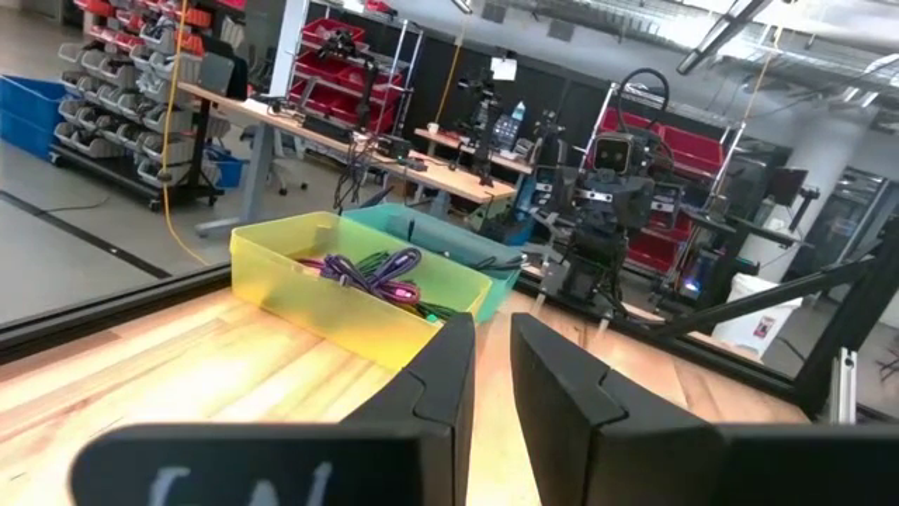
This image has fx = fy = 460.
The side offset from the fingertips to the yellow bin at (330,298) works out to 12.8 cm left.
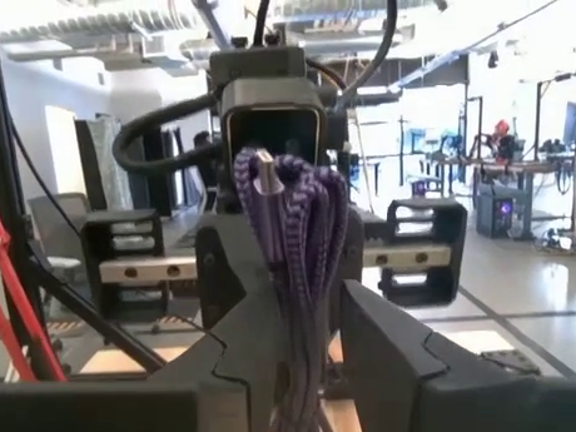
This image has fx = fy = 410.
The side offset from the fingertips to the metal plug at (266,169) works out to 1.2 cm left.
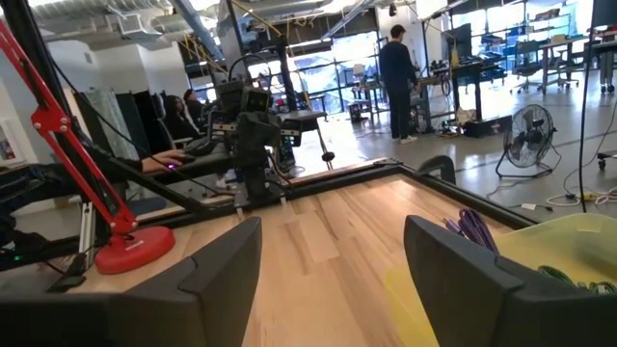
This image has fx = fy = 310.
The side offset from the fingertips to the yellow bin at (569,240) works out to 28.1 cm right.
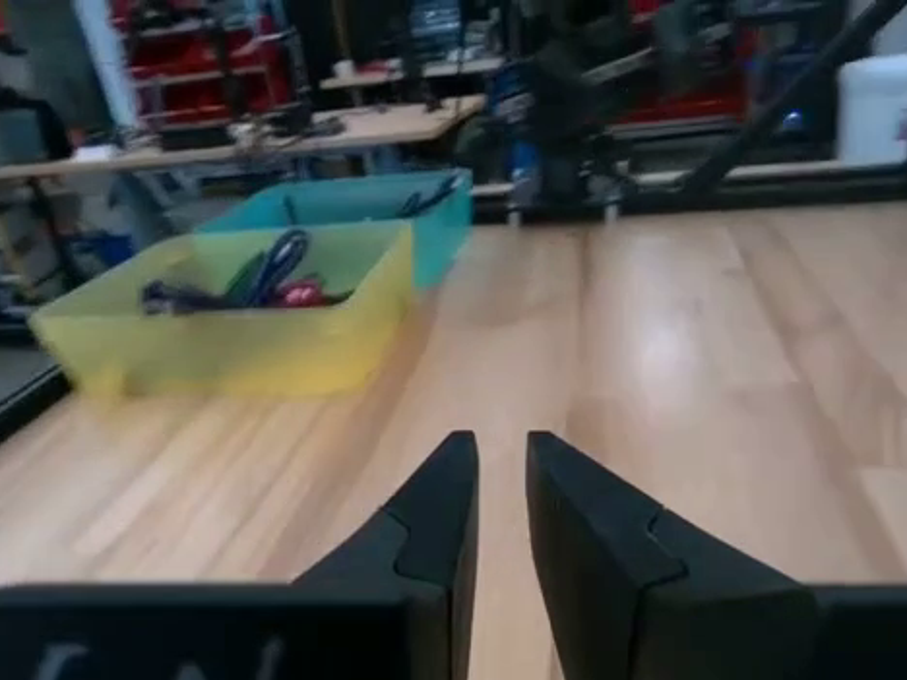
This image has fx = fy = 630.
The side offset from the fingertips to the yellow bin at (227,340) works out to 15.9 cm left.
